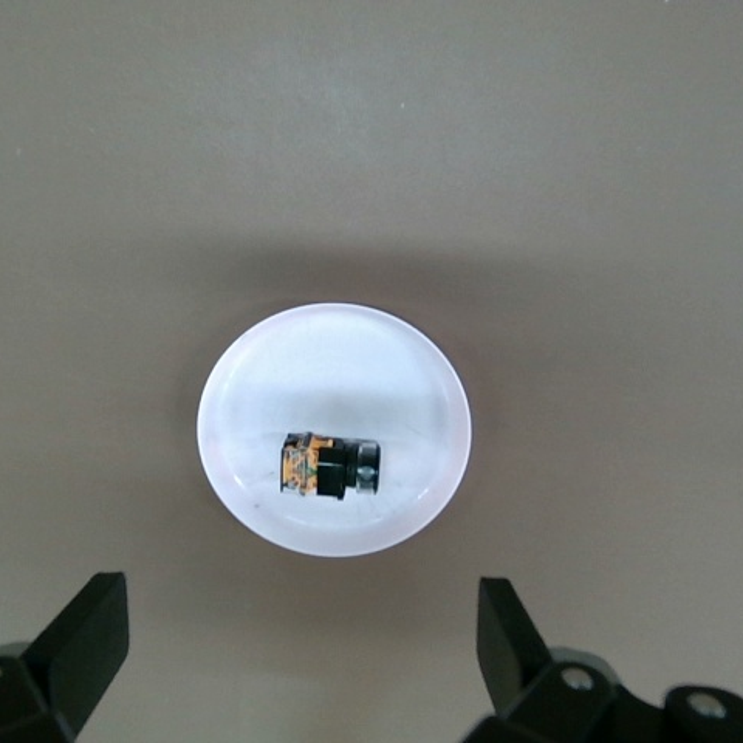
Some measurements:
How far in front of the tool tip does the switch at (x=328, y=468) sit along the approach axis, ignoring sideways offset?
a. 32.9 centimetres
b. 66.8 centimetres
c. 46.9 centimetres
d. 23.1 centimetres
d. 23.1 centimetres
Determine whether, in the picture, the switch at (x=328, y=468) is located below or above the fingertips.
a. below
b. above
b. above
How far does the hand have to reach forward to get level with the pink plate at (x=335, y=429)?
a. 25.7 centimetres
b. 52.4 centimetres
a. 25.7 centimetres
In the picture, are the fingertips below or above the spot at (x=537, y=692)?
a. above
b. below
a. above
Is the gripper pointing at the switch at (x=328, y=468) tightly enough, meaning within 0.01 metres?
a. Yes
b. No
b. No
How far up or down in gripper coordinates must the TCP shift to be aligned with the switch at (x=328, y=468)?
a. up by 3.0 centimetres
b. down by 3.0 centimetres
b. down by 3.0 centimetres
